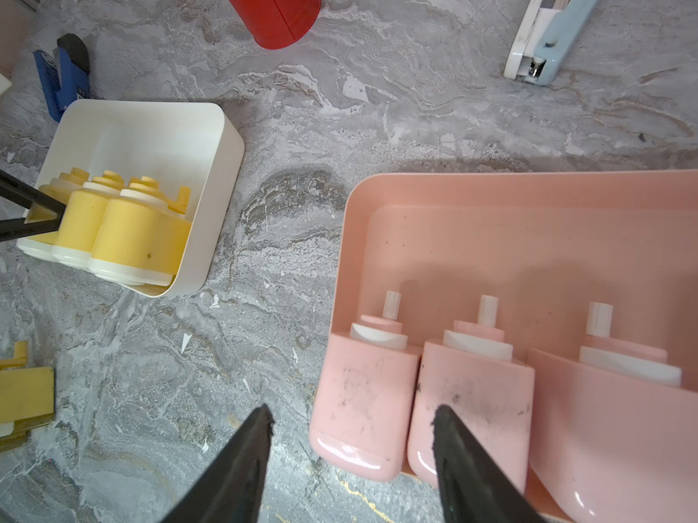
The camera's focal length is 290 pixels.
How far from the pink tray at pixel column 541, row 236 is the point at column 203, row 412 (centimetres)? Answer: The point at column 203, row 412 and the pink tray at pixel column 541, row 236 sit about 32.2 cm from each other.
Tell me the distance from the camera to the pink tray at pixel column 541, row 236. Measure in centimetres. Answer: As far as I can tell, the pink tray at pixel column 541, row 236 is 21.3 cm from the camera.
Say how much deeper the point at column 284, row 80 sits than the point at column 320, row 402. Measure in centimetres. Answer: Compared with the point at column 320, row 402, the point at column 284, row 80 is farther from the lens by 15.7 cm.
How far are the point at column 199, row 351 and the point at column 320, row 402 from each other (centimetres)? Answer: distance from the point at column 199, row 351 to the point at column 320, row 402 is roughly 18.4 cm
